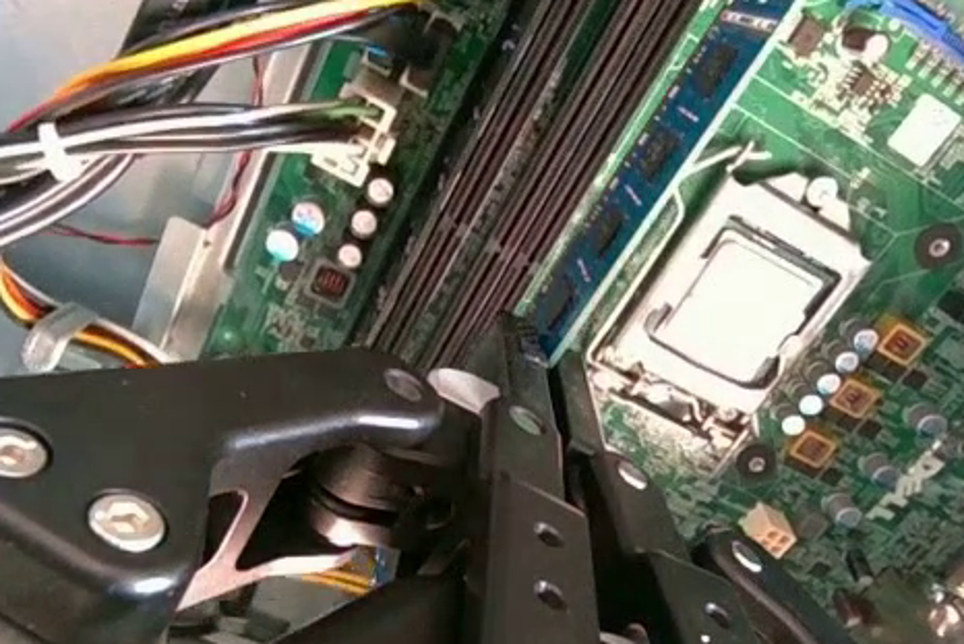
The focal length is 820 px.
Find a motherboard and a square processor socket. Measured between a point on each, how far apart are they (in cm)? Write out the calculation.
Motherboard: pixel (809, 201), depth ≈ 19.8 cm
Square processor socket: pixel (749, 284), depth ≈ 20.6 cm
Difference across the image ≈ 2.2 cm
Depth difference = 20.6 − 19.8 = 0.8 cm
Straight-line distance = √(difference across the image² + depth difference²) = √(2.2² + 0.8²) = 2.3 cm
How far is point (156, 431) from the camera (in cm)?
8.4
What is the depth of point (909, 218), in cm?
20.3
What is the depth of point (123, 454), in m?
0.080
